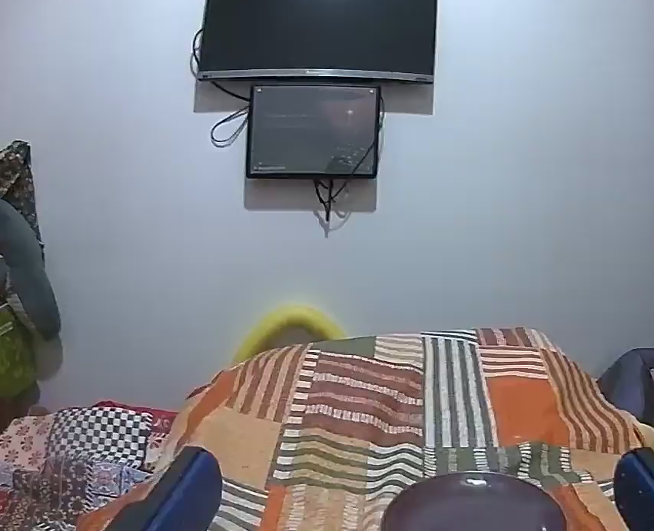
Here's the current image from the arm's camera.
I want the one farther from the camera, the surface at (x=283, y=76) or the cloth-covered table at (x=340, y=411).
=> surface at (x=283, y=76)
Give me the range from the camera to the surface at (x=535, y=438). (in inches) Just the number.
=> 23.3
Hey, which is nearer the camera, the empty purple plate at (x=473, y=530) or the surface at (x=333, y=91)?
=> empty purple plate at (x=473, y=530)
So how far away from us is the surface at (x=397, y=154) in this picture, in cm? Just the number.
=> 147.1
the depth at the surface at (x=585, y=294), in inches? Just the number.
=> 61.4
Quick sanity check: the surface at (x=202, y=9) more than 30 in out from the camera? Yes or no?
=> yes
